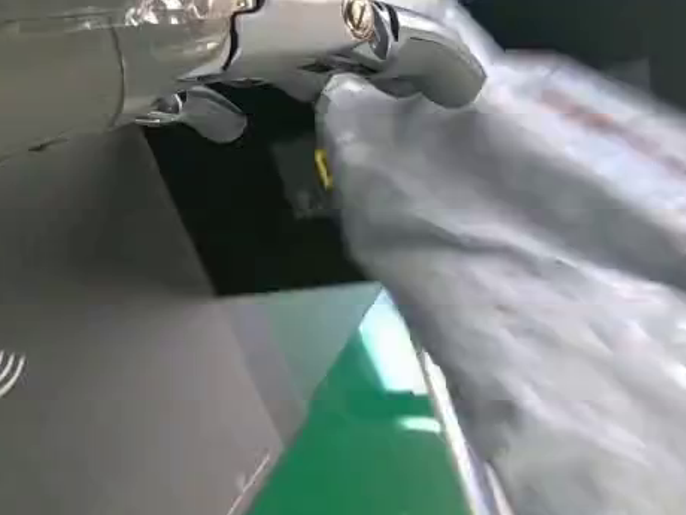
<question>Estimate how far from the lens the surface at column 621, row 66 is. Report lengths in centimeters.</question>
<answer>It's about 27.7 cm away.</answer>
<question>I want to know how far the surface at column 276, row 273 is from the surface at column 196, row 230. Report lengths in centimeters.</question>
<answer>About 6.6 cm, straight-line.</answer>
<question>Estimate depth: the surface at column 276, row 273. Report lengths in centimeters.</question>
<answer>41.8 cm, roughly.</answer>
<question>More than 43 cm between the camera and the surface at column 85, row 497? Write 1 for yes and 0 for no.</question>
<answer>0</answer>
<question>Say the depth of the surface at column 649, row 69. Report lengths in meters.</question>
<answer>0.273 m from the camera.</answer>
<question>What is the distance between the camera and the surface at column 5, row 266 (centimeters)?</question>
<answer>Its depth is about 31.5 cm.</answer>
